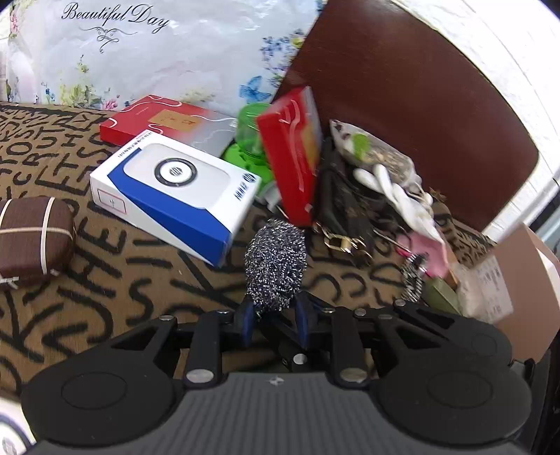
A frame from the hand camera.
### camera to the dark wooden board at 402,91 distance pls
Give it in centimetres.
Roughly 26.0 cm from the viewpoint.

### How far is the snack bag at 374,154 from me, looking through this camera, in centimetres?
Depth: 25.5 cm.

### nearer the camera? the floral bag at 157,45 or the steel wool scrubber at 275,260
The steel wool scrubber is closer.

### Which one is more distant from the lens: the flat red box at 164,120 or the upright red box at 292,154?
I think the flat red box.

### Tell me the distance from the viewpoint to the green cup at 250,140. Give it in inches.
About 7.8 in.

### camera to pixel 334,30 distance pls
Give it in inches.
It's roughly 8.4 in from the lens.

